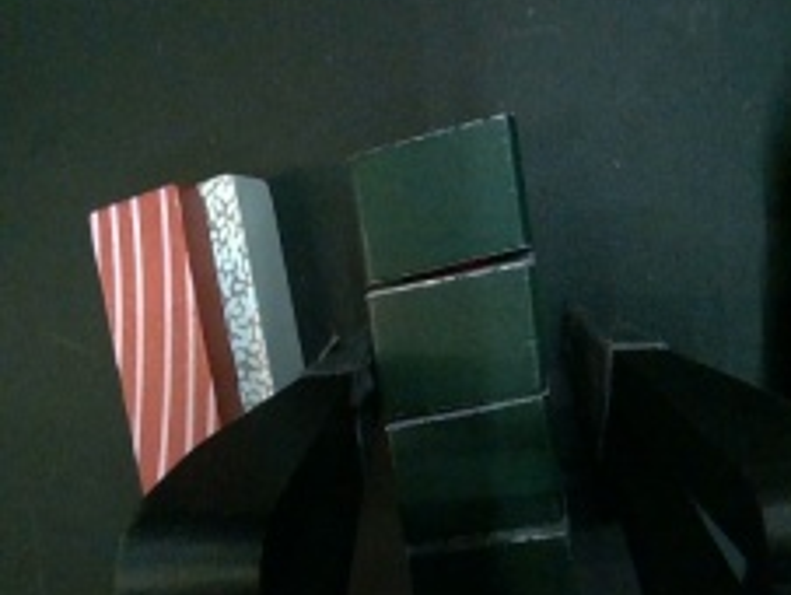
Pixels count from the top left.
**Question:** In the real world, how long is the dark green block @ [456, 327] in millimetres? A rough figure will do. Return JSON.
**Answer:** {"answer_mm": 36}

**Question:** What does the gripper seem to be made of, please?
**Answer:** It seems to be made of a hard black material, probably plastic.

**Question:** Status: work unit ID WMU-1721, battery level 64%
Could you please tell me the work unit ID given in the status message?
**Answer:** WMU-1721

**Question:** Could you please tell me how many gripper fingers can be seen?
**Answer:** Two gripper fingers

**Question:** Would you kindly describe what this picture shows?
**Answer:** A dark gripper reaches around a row of dark green blocks on a dark surface, with a red piece with pale stripes and a grey piece with a speckled side to the left.

